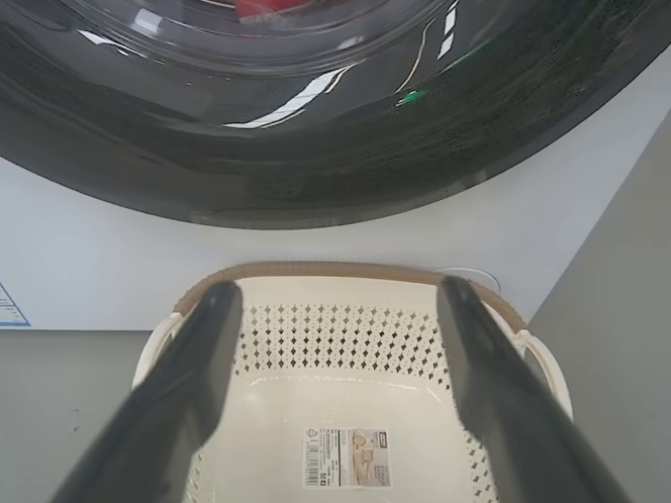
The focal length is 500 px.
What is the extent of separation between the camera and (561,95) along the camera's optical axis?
0.860ft

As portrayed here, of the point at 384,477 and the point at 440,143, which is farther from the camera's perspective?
the point at 384,477

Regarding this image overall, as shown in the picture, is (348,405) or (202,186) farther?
(348,405)

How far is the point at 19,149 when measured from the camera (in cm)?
28.5

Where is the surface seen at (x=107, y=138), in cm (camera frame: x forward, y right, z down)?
(28.5, -13.5, -6.6)

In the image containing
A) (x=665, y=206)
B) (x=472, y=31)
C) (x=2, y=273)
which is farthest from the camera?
(x=665, y=206)

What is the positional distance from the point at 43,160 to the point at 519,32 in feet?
0.930

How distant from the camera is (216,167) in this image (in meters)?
0.300

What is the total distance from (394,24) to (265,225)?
156 mm

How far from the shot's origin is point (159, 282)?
457 mm

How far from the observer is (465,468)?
463mm

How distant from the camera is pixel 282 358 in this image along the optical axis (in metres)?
0.504

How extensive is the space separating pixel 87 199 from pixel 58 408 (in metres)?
0.233

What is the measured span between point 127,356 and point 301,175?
0.332m

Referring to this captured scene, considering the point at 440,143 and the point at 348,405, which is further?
the point at 348,405

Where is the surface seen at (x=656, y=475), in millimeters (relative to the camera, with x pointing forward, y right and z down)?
(481, 311, 217)

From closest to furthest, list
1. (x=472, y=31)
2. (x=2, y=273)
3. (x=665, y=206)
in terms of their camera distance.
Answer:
(x=472, y=31), (x=2, y=273), (x=665, y=206)

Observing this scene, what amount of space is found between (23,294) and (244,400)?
0.232 m

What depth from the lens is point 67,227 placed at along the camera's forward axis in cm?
39.4

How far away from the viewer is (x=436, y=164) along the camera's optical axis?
29.4 cm

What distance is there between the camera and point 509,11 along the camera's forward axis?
25.1 centimetres

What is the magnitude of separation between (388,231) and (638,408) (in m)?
0.348

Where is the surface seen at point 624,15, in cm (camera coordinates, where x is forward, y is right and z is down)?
(23.0, 14.3, -11.6)
